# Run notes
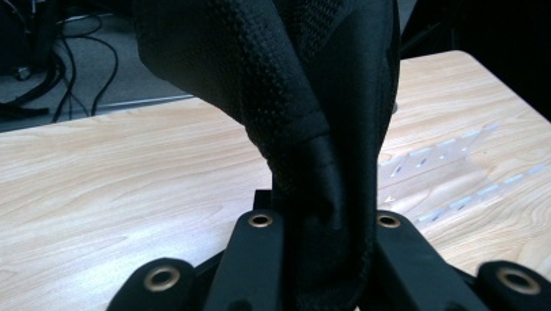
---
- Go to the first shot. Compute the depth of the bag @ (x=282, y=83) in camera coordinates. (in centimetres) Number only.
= 6.8
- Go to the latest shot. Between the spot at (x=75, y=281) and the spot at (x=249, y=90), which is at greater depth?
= spot at (x=75, y=281)
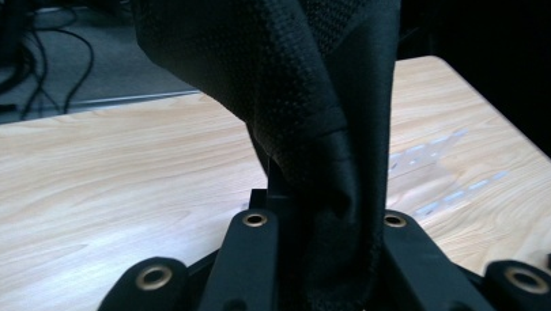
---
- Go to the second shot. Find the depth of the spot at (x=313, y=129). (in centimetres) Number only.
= 6.7
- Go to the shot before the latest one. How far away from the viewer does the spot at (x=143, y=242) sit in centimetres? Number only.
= 33.1
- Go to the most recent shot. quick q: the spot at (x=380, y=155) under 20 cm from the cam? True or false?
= True
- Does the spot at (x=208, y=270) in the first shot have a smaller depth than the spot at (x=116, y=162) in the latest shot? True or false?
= True
